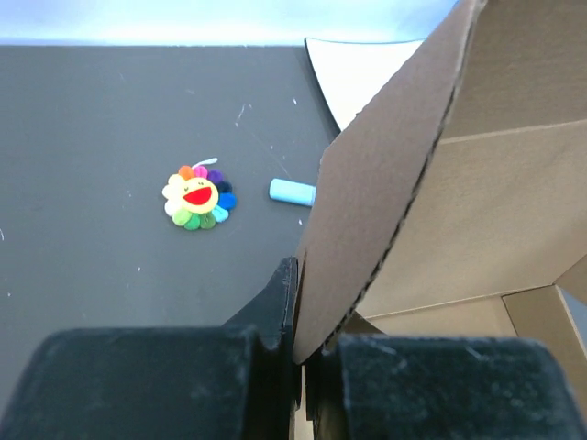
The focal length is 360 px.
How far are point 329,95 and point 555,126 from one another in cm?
36.1

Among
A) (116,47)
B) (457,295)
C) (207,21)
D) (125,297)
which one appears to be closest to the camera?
(457,295)

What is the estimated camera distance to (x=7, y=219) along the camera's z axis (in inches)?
13.22

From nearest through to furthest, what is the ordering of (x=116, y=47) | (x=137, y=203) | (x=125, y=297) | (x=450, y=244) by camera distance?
(x=450, y=244) < (x=125, y=297) < (x=137, y=203) < (x=116, y=47)

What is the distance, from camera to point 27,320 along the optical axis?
11.71 inches

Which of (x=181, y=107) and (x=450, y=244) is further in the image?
(x=181, y=107)

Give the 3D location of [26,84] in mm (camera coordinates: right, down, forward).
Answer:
(-320, -160, 416)

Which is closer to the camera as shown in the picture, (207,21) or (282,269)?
(282,269)

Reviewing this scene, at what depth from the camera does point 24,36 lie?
45.4 centimetres

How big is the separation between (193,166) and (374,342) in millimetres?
383

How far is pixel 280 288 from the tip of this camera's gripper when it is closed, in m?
0.041

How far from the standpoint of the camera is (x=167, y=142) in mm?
413

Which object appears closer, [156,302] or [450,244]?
[450,244]

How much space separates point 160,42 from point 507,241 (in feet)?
1.636

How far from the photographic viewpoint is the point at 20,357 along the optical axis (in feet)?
0.930

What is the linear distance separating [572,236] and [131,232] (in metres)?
0.369

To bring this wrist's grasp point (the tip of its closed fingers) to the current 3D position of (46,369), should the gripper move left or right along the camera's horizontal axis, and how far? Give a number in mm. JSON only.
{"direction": "left", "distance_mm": 24}

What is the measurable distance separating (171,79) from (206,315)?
0.314 m

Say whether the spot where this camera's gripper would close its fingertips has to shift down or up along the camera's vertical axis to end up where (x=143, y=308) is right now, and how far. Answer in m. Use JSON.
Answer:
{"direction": "down", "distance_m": 0.060}

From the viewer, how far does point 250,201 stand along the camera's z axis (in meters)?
0.395

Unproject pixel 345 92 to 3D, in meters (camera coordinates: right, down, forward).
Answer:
(0.064, -0.176, 0.489)

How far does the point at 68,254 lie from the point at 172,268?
0.096 m

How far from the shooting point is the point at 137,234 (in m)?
0.352

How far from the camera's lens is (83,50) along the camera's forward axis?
459 millimetres

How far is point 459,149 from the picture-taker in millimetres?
150

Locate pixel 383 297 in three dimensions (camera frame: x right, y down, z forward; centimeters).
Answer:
(6.2, 5.6, 25.9)

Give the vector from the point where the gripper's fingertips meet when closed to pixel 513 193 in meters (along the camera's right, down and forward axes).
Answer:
(0.111, -0.033, 0.036)
